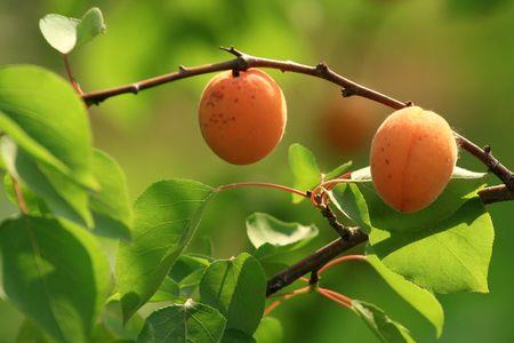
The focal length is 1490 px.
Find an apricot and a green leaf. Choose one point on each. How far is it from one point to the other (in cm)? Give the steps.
Apricot: at (412, 158), depth ≈ 61.9 cm
Green leaf: at (158, 237), depth ≈ 64.3 cm
Gap in the image plane ≈ 11.3 cm
Depth gap = 64.3 - 61.9 = 2.4 cm
Straight-line distance = √(gap in the image plane² + depth gap²) = √(11.3² + 2.4²) = 11.6 cm
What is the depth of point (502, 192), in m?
0.662
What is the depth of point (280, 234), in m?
0.746
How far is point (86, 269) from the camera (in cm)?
56.5
